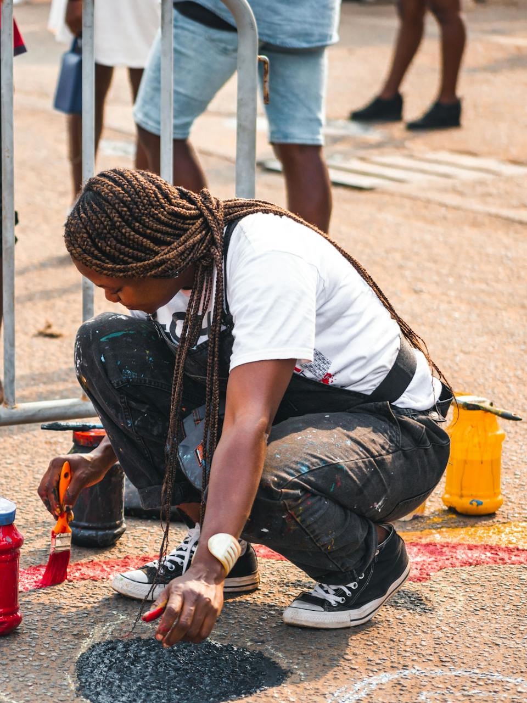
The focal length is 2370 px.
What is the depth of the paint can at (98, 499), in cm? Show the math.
Edges: (97, 429), (97, 547)
Real size ≈ 30.1 cm
Apparent size = 547 - 429 = 118 px
Distance from the camera = focal length · real size / apparent size = 2370 · 30.1 / 118 = 604.6 cm
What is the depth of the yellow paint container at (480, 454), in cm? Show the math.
Edges: (486, 399), (468, 515)
Real size ≈ 31.7 cm
Apparent size = √((486 - 468)² + (515 - 399)²) = 117 px
Distance from the camera = focal length · real size / apparent size = 2370 · 31.7 / 117 = 642.1 cm
